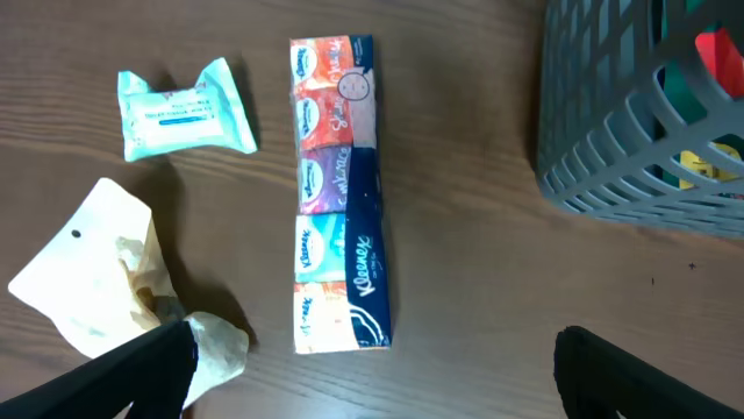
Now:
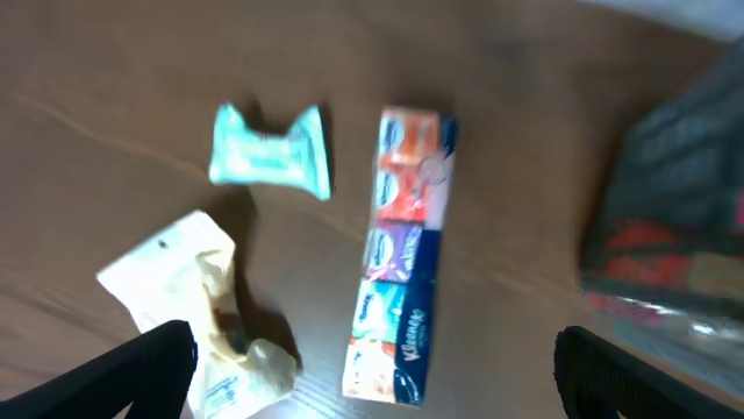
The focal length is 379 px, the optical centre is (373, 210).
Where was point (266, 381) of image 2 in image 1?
[209, 355]
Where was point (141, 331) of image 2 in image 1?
[69, 340]
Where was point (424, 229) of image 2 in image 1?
[354, 147]
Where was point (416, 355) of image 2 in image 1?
[371, 288]
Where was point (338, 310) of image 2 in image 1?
[284, 269]
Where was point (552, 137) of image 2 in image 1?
[481, 46]
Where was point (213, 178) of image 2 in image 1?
[128, 157]
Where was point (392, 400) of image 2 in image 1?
[356, 346]
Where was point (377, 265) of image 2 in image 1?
[309, 197]
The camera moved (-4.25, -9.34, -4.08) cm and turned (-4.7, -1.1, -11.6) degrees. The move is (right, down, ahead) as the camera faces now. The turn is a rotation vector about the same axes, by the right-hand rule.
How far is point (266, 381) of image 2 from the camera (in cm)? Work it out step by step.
In image 1: (209, 355)
Lens distortion: small
Without the rotation = (209, 355) rotated by (4.7, 1.1, 11.6) degrees = (199, 286)
Parallax in y = 286 - 381 = -95 px
Pixels from centre = 286 - 210 = 76 px
Depth = (focal length × move down - pixels from centre × move ahead) / parallax = (379 × (-9.34) - 76 × (-4.08)) / (-95) = (-3539.86 - (-310.08)) / (-95) = -3229.78 / (-95) = 34.0 cm
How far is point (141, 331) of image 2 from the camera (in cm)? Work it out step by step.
In image 1: (69, 340)
Lens distortion: small
Without the rotation = (69, 340) rotated by (4.7, 1.1, 11.6) degrees = (70, 244)
Parallax in y = 244 - 331 = -87 px
Pixels from centre = 244 - 210 = 34 px
Depth = (focal length × move down - pixels from centre × move ahead) / parallax = (379 × (-9.34) - 34 × (-4.08)) / (-87) = (-3539.86 - (-138.72)) / (-87) = -3401.14 / (-87) = 39.1 cm
